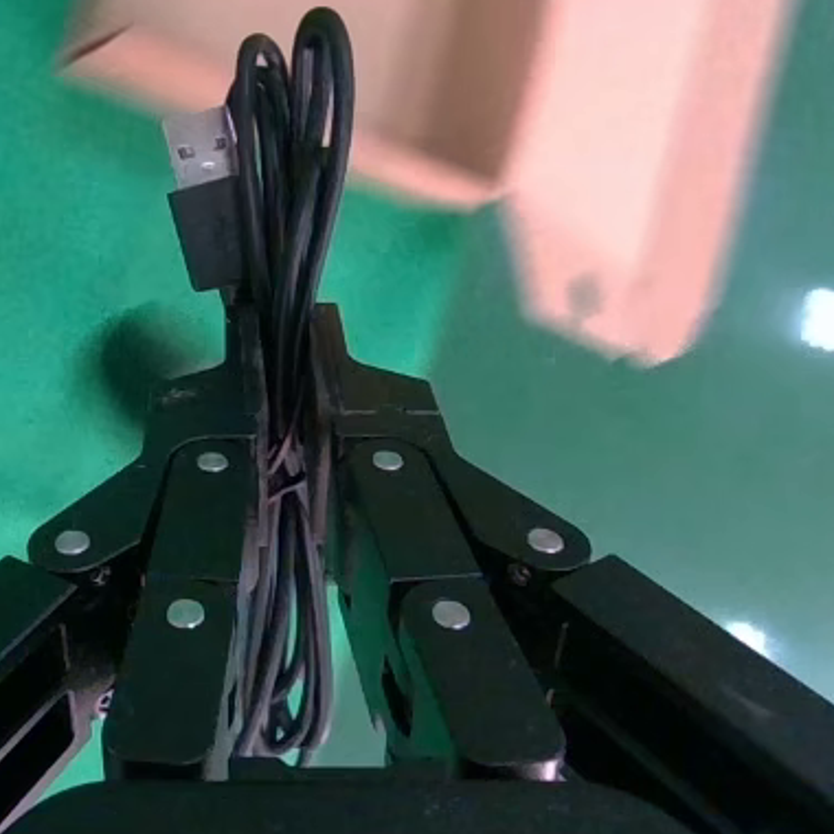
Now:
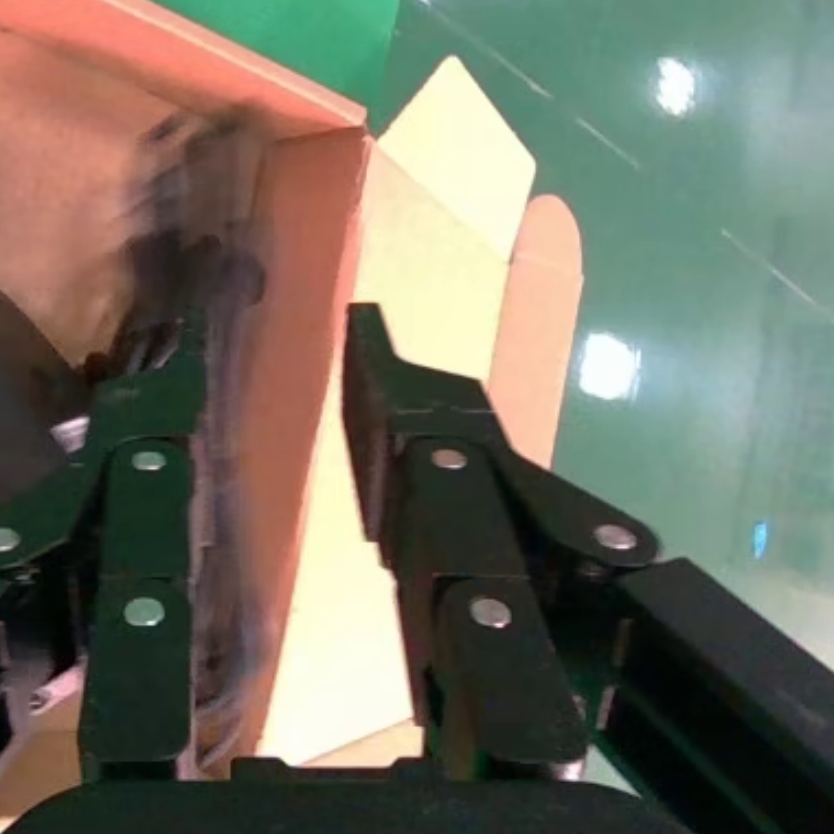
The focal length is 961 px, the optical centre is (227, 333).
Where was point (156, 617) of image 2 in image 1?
on the gripper
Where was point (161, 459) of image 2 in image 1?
on the gripper
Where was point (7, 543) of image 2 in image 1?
on the gripper
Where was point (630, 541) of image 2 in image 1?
on the gripper
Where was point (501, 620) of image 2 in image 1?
on the gripper
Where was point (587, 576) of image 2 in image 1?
on the gripper
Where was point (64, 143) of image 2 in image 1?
out of view
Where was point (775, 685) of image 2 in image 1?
on the gripper
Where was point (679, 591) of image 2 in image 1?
on the gripper
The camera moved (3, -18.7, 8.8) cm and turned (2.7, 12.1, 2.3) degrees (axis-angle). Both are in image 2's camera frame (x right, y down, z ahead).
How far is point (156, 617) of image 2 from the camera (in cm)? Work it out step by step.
Match in image 1: it moves with the camera, so can't triangulate
Depth by eye: about 8.5 cm
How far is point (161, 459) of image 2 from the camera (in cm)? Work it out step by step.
Match in image 1: it moves with the camera, so can't triangulate
Depth by eye: about 11.0 cm
